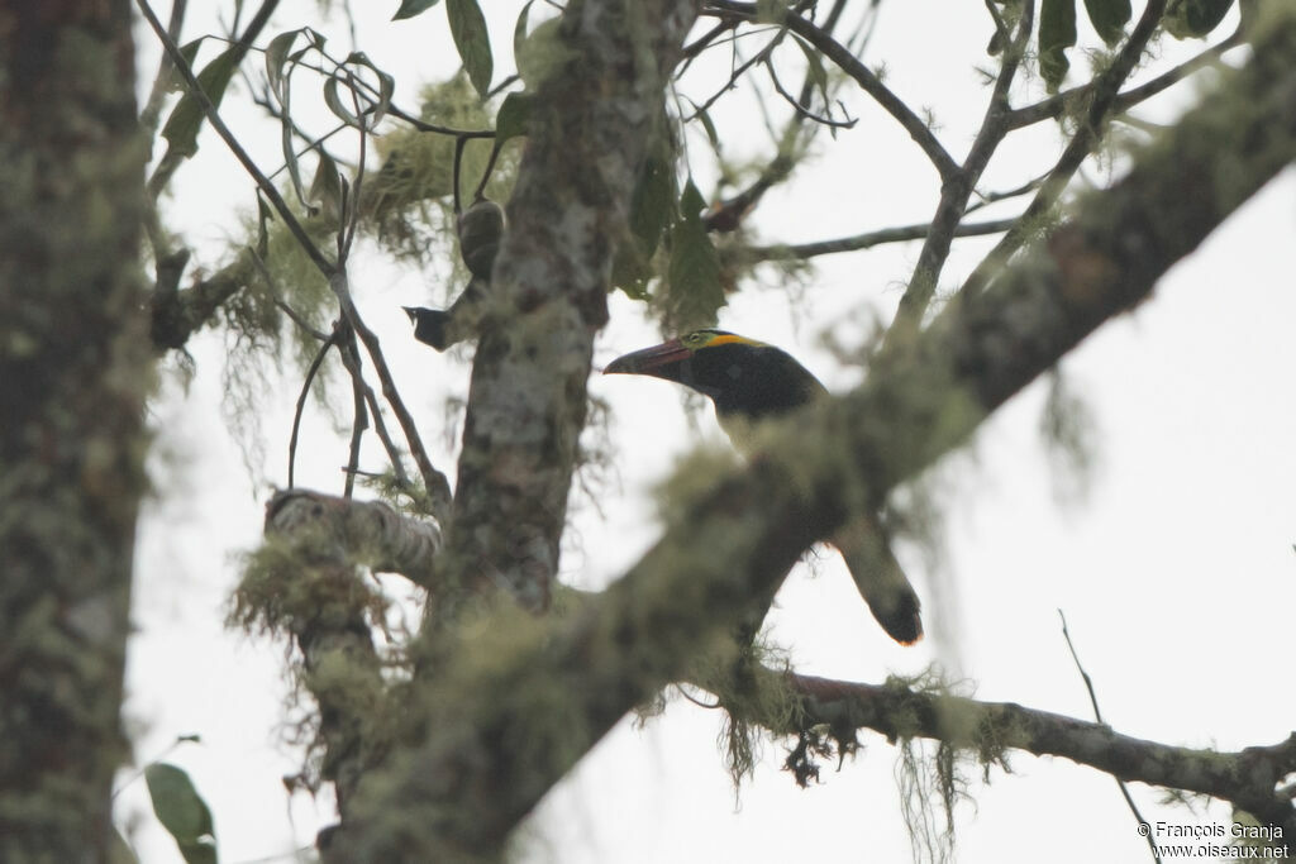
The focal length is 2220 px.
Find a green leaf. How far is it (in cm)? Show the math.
Location: (692, 267)
Edge pixels: (690, 177), (694, 327)
Size in the image = √((694 − 690)² + (327 − 177)²) = 150 px
Real size ≈ 10.1 cm
Distance = focal length × real size / size in the image = 2220 × 10.1 / 150 = 149.5 cm
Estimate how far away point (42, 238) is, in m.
0.982
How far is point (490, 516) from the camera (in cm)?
109.1
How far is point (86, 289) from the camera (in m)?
0.981
